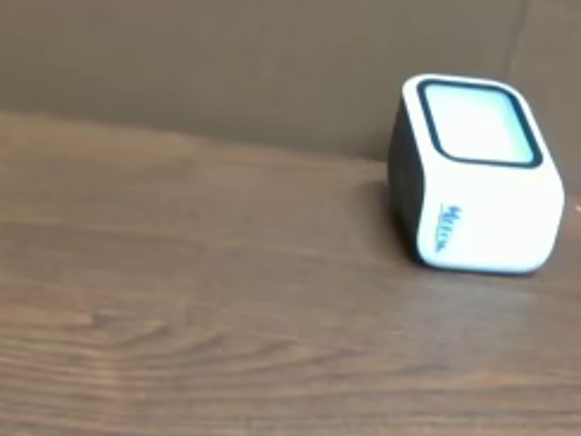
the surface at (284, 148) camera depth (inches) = 25
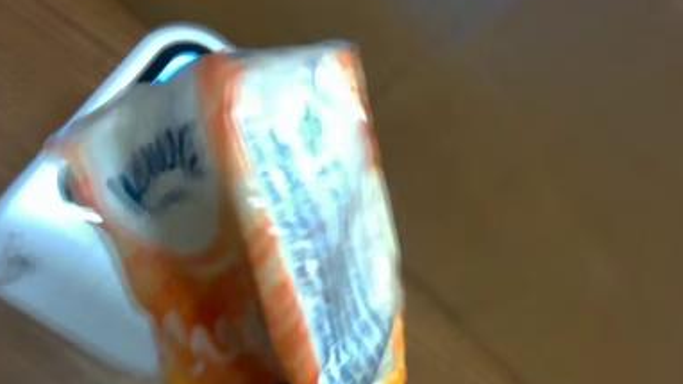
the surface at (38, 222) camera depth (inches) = 9
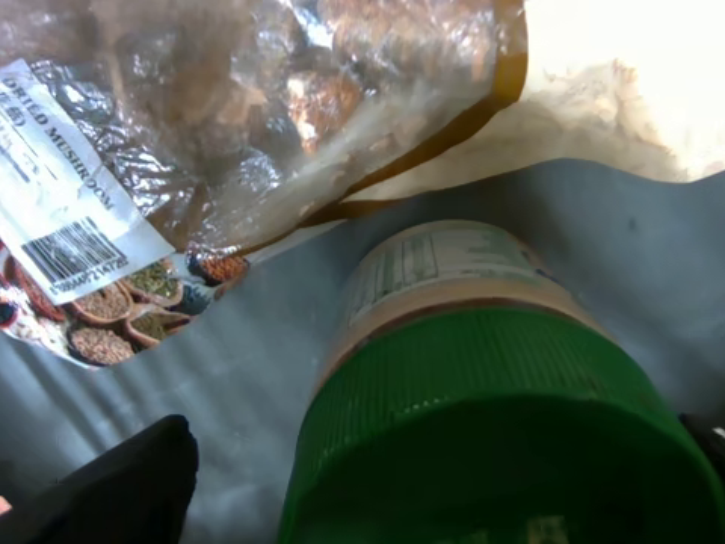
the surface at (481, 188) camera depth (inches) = 5
